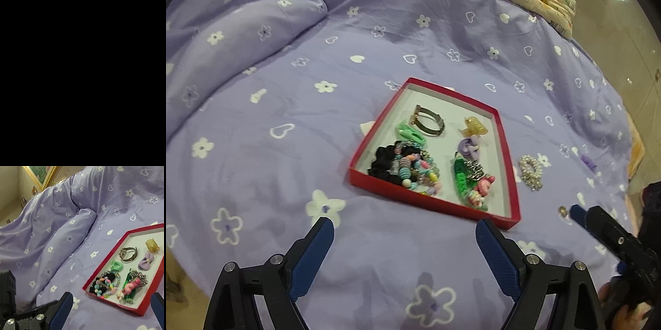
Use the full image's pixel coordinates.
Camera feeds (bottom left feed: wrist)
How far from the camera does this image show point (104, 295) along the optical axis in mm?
269

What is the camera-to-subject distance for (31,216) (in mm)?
858

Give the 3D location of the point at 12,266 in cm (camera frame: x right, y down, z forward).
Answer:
(-43.6, 9.2, 61.9)

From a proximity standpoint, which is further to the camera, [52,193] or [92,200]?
[52,193]

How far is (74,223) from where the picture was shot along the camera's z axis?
0.80 m

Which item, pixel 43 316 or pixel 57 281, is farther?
pixel 57 281

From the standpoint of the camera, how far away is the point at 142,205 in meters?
0.47

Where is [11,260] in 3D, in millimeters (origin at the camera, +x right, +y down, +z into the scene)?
(-444, 57, 617)

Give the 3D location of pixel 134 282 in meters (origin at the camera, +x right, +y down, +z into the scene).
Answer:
(0.104, 0.068, 0.207)

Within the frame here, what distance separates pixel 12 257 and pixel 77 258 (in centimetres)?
42.5

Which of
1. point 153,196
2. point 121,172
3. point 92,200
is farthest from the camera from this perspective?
point 92,200

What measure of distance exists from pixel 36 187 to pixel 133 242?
1.99 meters

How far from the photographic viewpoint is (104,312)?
210 millimetres

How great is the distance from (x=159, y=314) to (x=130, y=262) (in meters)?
0.26

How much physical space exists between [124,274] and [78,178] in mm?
865

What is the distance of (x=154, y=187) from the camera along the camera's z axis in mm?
413

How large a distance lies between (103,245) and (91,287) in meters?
0.26

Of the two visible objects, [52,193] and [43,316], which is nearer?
[43,316]

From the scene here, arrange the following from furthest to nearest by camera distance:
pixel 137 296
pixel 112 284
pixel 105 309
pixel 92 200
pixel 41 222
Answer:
pixel 41 222 → pixel 92 200 → pixel 112 284 → pixel 105 309 → pixel 137 296

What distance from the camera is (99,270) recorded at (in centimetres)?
36.9

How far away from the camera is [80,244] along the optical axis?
0.79 m

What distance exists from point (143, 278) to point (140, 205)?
1.361 ft

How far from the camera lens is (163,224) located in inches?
11.61
